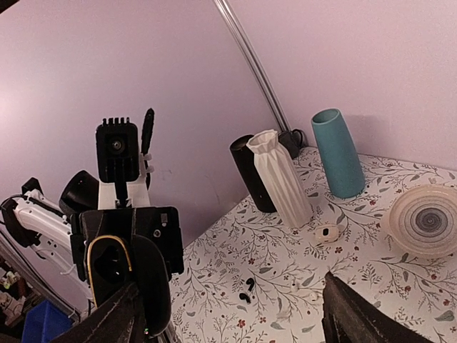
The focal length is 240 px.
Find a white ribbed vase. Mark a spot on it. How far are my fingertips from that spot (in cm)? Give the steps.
Where the fingertips would meet: at (232, 294), depth ≈ 9.3 cm
White ribbed vase: at (278, 182), depth ≈ 51.2 cm
Forward = object depth - fingertip depth = 51.2 - 9.3 = 41.9 cm
Right of the fingertips ≈ 10.4 cm
Down from the fingertips ≈ -2.6 cm
Straight-line distance = √(forward² + right² + down²) = √(41.9² + 10.4² + (-2.6)²) = 43.2 cm
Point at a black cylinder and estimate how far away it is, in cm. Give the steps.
Position in the image: (246, 171)
Edge pixels: (240, 137), (262, 211)
Apparent size = √((262 - 240)² + (211 - 137)²) = 77 px
Physical size ≈ 21.5 cm
Depth = focal length · physical size / apparent size = 240 · 21.5 / 77 = 67.0 cm
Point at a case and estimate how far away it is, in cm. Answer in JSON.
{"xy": [107, 264], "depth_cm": 10.7}
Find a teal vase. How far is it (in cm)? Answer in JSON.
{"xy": [339, 154], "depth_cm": 50.4}
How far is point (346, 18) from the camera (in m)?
0.446
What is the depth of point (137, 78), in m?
0.644
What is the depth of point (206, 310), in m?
0.488
